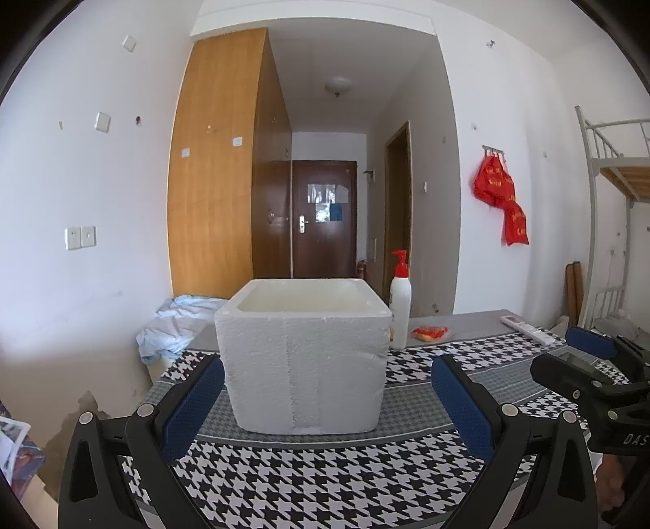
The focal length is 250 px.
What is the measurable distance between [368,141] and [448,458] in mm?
4179

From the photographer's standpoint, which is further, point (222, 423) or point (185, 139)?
point (185, 139)

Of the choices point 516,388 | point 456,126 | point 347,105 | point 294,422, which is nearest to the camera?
point 294,422

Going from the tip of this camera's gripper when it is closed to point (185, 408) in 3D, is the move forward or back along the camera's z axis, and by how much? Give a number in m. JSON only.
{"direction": "back", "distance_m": 0.059}

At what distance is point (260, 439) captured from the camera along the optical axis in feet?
0.847

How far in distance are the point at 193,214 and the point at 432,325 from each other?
1.442 metres

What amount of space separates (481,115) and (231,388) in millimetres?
1973

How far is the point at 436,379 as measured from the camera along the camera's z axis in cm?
10.1

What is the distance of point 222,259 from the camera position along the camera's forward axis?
1441 millimetres

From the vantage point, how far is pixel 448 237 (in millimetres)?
1535

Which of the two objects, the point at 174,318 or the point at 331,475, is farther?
the point at 174,318

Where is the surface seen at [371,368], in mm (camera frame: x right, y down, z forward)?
(45, 87, 241)

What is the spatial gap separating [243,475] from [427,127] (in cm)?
222.2

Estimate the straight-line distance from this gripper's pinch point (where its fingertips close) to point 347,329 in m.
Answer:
0.103

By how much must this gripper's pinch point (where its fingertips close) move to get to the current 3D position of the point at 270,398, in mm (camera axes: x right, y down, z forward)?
(-61, 92, 118)

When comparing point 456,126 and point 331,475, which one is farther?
point 456,126

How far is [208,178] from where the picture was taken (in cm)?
132.0

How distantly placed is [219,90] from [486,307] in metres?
2.345

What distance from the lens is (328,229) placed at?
3.925m

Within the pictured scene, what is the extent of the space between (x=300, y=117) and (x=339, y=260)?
7.582ft

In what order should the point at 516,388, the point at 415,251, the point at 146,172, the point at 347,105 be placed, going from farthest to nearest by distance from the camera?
the point at 347,105 → the point at 415,251 → the point at 146,172 → the point at 516,388

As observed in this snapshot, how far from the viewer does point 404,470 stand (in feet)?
0.679

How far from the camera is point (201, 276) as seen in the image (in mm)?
1457

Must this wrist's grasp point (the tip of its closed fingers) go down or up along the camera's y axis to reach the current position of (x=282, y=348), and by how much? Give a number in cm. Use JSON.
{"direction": "down", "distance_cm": 2.9}

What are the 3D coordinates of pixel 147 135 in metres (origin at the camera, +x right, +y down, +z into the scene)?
(-1.022, -0.838, 0.961)

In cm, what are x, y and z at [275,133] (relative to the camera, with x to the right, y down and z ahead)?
(-48.1, -139.4, 200.4)

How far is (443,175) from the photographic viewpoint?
1.498 m
